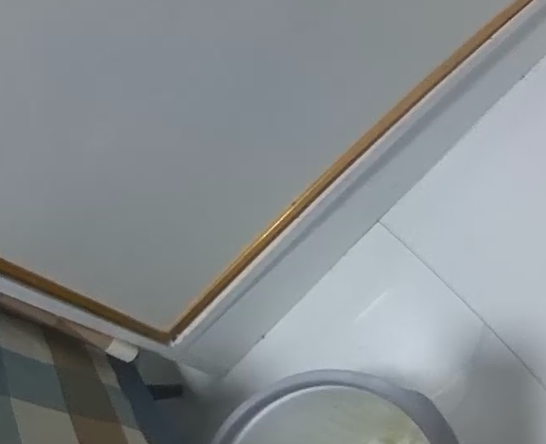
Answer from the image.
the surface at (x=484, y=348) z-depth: 50.3 centimeters
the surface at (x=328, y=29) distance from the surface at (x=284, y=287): 31.9 centimeters
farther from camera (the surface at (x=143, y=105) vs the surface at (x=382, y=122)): the surface at (x=382, y=122)
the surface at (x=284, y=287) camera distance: 62.6 centimeters
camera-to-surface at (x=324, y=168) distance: 55.4 centimeters
